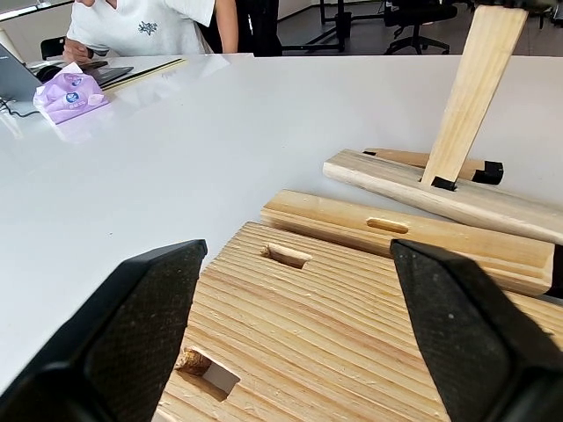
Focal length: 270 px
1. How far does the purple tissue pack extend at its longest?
Maybe 122 mm.
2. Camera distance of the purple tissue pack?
About 545 mm from the camera.
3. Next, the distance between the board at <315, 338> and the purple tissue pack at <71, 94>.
Estimated: 694 mm.
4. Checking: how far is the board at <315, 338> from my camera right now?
Looks like 149 mm.
